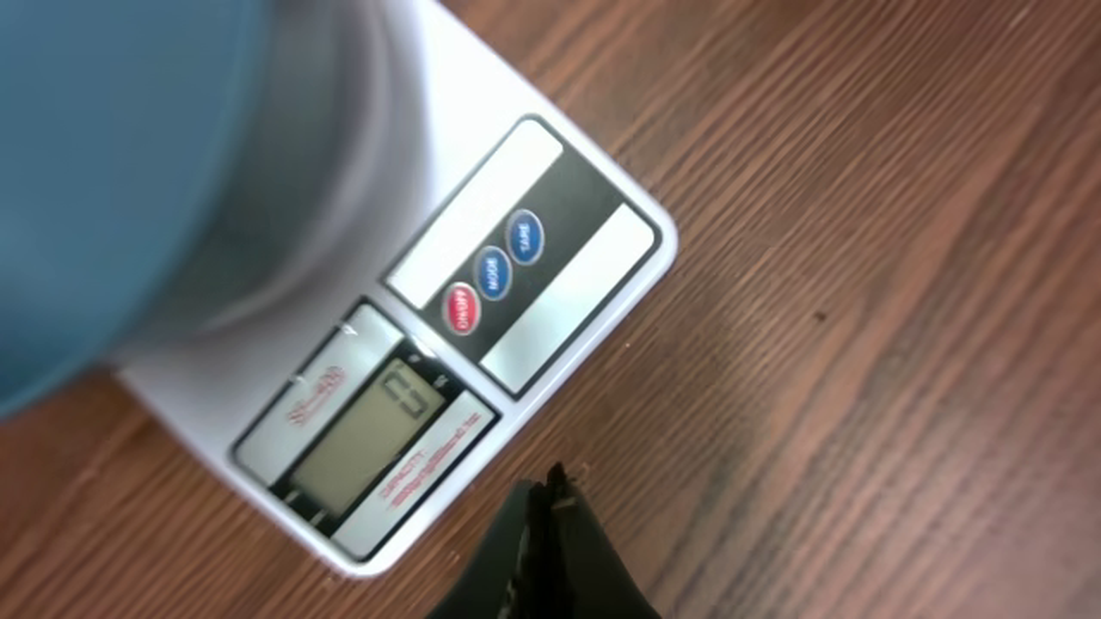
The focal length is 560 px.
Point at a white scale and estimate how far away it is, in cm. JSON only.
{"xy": [350, 401], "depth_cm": 17.0}
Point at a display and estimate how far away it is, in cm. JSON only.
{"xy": [384, 418], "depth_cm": 17.1}
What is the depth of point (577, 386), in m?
0.184
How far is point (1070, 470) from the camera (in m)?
0.174
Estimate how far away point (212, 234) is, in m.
0.094
